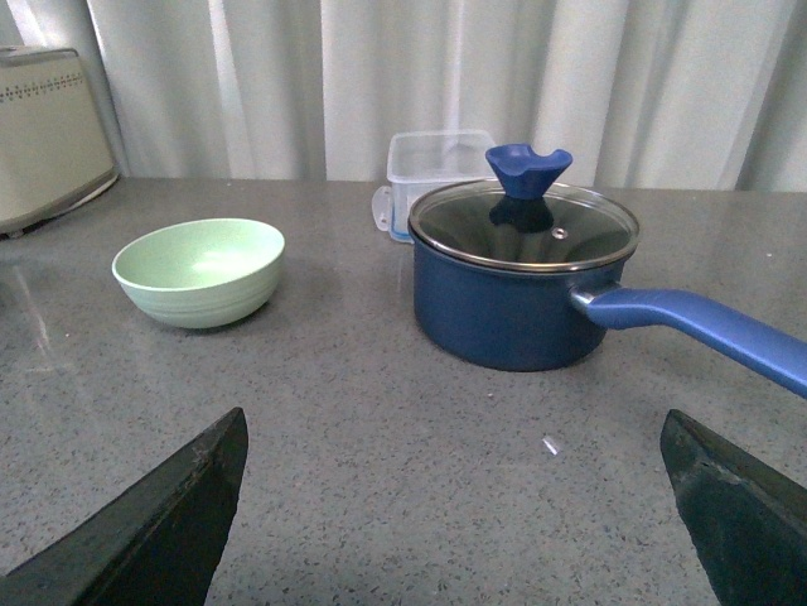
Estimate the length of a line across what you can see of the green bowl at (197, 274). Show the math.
True size ≈ 12.6 cm
Edge pixels: (114, 273), (280, 273)
Apparent size = 280 − 114 = 166 px
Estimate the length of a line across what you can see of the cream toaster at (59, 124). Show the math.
True size ≈ 21.3 cm
Edge pixels: (59, 49), (59, 213)
Apparent size = 213 − 49 = 164 px
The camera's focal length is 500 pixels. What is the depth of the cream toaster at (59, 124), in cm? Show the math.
Distance from the camera = focal length × true size / apparent size = 500 × 21.3 / 164 = 64.9 cm
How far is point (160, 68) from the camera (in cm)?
69.6
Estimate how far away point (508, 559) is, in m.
0.243
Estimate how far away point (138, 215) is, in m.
0.644
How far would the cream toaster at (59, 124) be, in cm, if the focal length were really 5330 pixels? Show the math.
Distance from the camera = focal length × true size / apparent size = 5330 × 21.3 / 164 = 692.2 cm
